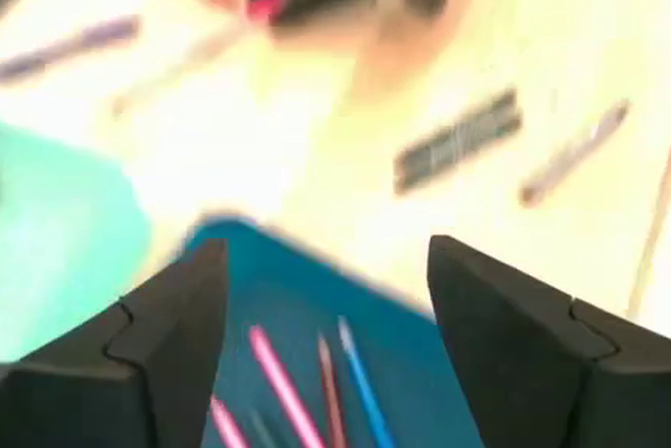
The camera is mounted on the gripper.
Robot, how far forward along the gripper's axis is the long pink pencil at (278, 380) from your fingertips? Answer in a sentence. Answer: The approach-axis offset between the TCP and the long pink pencil at (278, 380) is 108 millimeters.
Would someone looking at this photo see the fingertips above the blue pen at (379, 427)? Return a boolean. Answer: True.
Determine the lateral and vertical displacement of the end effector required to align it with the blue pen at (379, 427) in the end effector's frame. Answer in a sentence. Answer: The in-plane displacement from the gripper axis to the blue pen at (379, 427) amounts to 35 millimeters right and 141 millimeters down.
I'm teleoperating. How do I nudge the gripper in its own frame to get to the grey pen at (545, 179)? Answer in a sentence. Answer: In the end effector's own frame, reaching the grey pen at (545, 179) takes a move of 137 millimeters right, 44 millimeters down and 169 millimeters forward.
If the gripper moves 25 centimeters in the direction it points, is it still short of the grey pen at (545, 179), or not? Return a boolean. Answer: false
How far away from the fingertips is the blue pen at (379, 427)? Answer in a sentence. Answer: The distance separating the blue pen at (379, 427) from the fingertips is 170 millimeters.
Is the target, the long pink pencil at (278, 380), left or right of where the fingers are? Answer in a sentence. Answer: The side of the gripper that the long pink pencil at (278, 380) is on is the left.
